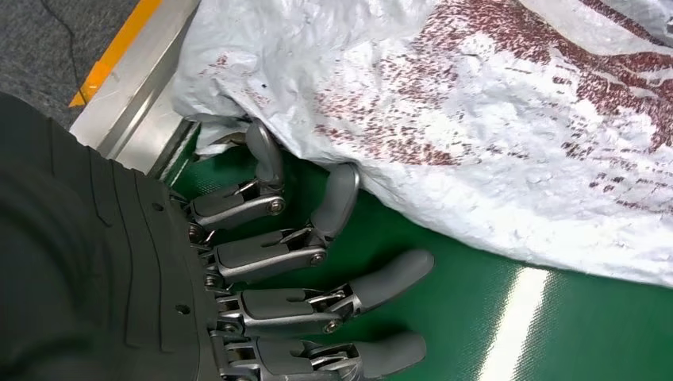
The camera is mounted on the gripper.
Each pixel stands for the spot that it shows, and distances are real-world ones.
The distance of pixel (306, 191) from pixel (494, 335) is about 4.8 in.
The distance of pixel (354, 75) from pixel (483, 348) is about 5.8 in.
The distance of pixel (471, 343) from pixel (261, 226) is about 5.0 in.
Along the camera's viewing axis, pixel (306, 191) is 7.6 in out.
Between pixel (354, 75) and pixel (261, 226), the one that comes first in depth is pixel (354, 75).
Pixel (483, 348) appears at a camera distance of 6.8 in.
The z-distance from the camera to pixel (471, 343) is 6.8 in.
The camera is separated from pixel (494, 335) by 6.8 in.
